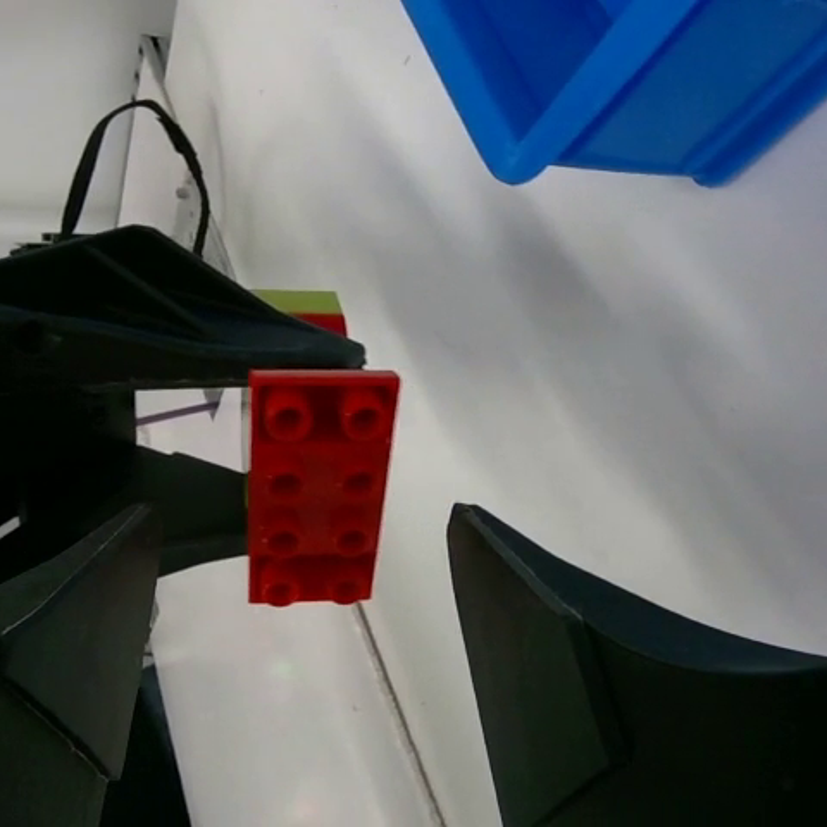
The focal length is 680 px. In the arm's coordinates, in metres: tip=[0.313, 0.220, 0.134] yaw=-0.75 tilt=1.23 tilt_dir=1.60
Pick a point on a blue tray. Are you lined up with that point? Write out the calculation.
Blue tray: pixel (669, 87)
Going straight down, the gripper lands at: (374, 510)
Error right in the picture ~ 0.023 m
Error up in the picture ~ 0.098 m
Picture right, in the arm's axes = (cos(yaw), sin(yaw)) = (cos(-0.75), sin(-0.75)) = (0.732, -0.682)
Picture up, in the arm's axes = (-sin(yaw), cos(yaw)) = (0.682, 0.732)
Move = error right * picture right + error up * picture up = 0.023 * (0.732, -0.682) + 0.098 * (0.682, 0.732) = (0.084, 0.056) m
New position = tip + move = (0.313, 0.220) + (0.084, 0.056) = (0.397, 0.276) m
Distance to move = sqrt(0.084**2 + 0.056**2) = 0.101 m
Lined up (within 0.02 m)? 0.101 >= 0.02, so no
